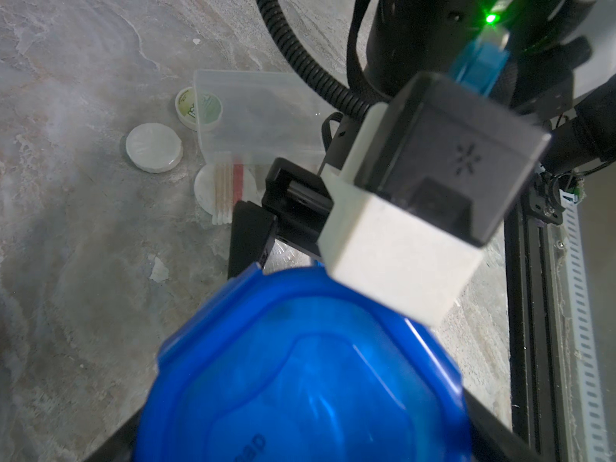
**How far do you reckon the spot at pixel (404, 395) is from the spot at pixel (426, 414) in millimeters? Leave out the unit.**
7

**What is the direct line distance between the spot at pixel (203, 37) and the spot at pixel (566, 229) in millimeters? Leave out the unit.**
567

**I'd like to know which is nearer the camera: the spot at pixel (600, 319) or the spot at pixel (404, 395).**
spot at pixel (404, 395)

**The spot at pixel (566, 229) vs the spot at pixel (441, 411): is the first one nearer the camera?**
no

